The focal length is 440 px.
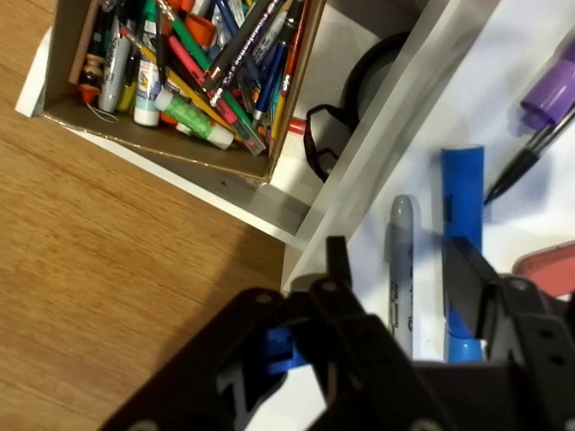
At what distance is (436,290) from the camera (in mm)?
215

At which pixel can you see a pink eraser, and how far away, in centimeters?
(574, 264), 20.2 centimeters

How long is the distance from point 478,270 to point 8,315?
46.36 inches

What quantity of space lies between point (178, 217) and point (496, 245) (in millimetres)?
846

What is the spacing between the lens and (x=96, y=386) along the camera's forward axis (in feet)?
3.590

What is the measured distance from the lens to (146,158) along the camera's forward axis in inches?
18.68

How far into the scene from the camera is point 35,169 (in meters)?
0.968

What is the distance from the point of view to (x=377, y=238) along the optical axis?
0.690 feet

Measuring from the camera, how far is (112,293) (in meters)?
1.033

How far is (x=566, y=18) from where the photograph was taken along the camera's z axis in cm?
18.3

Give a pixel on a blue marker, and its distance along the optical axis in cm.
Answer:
(462, 179), 18.5 cm

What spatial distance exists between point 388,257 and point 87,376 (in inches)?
42.77

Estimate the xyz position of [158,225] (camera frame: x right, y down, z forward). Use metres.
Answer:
(-0.283, 0.023, 0.990)

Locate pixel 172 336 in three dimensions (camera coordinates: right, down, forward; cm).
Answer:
(-27.0, 28.5, 105.5)

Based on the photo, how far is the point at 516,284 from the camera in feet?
0.397

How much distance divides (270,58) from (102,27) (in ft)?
0.497

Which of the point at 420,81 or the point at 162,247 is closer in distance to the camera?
the point at 420,81

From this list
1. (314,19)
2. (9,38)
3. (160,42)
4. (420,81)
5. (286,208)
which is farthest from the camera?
(9,38)
